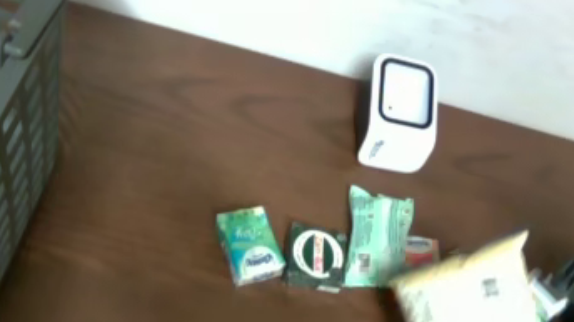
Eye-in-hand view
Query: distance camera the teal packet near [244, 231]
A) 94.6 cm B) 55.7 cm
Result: B
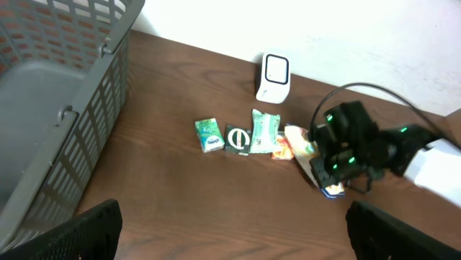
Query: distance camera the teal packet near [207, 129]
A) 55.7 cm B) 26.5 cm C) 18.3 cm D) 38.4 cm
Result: A
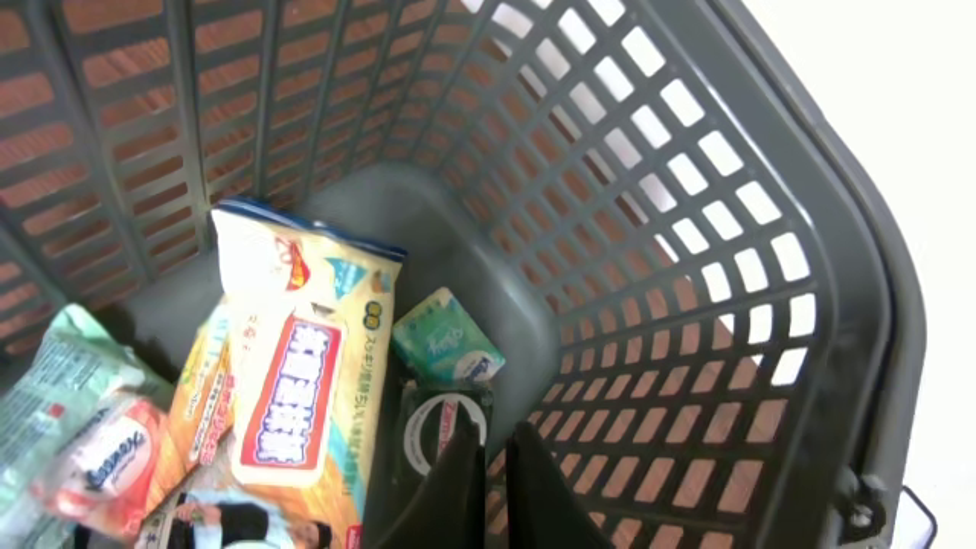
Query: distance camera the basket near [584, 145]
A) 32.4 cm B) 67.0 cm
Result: A
